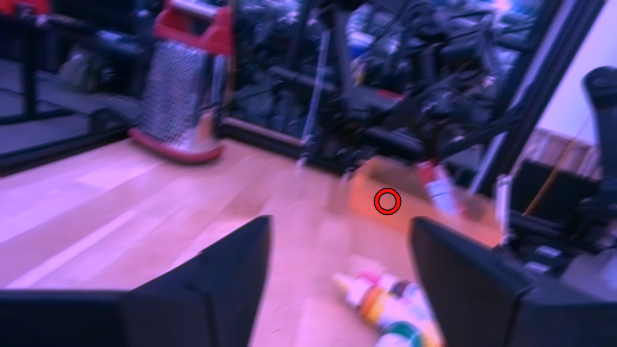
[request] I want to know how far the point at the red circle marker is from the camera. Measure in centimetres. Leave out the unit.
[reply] 53.5
